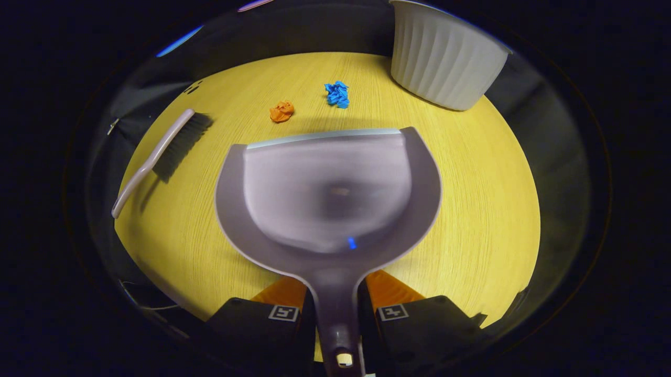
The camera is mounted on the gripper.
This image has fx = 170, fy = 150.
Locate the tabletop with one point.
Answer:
<472, 210>
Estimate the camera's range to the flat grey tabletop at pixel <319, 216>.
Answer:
Not in view
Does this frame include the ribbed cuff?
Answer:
Nope
